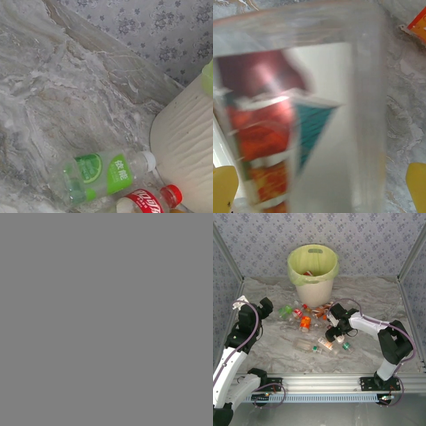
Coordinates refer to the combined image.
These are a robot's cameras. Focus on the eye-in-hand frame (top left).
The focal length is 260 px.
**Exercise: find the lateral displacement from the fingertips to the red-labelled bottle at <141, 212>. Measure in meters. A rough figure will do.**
0.06 m right

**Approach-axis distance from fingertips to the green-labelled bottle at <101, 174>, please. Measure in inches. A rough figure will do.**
7 in

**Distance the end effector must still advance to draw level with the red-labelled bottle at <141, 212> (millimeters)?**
157 mm

